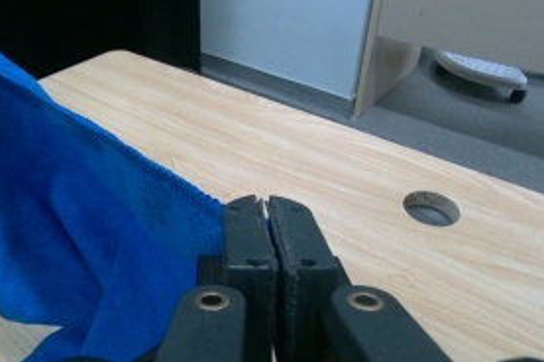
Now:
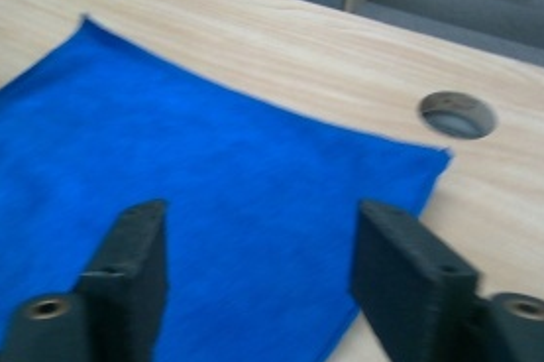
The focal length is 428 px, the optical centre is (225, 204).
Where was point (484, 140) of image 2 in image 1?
[450, 227]
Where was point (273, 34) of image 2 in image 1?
[298, 141]
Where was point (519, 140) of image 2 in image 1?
[475, 229]
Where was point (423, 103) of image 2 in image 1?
[407, 198]
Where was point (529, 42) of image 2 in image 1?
[520, 149]
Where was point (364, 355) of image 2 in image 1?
out of view
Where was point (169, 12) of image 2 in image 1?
[219, 120]
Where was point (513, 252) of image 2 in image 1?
[466, 306]
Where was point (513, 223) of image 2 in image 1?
[467, 286]
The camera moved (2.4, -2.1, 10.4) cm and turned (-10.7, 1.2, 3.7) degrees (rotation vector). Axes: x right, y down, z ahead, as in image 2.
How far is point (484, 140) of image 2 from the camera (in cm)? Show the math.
Match in image 1: (450, 227)
Lens distortion: small
Without the rotation = (450, 227) rotated by (10.7, -1.2, -3.7) degrees = (439, 133)
Disparity in x = 439 - 484 = -45 px
Pixels from centre = 439 - 225 = 214 px
Depth = (focal length · move right - pixels from centre · move ahead) / disparity = (428 · 2.4 - 214 · 10.4) / (-45) = (1027.2 - 2225.6) / (-45) = -1198.4 / (-45) = 26.6 cm
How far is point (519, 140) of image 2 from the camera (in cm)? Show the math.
Match in image 1: (475, 229)
Lens distortion: small
Without the rotation = (475, 229) rotated by (10.7, -1.2, -3.7) degrees = (464, 133)
Disparity in x = 464 - 519 = -55 px
Pixels from centre = 464 - 225 = 239 px
Depth = (focal length · move right - pixels from centre · move ahead) / disparity = (428 · 2.4 - 239 · 10.4) / (-55) = (1027.2 - 2485.6) / (-55) = -1458.4 / (-55) = 26.5 cm
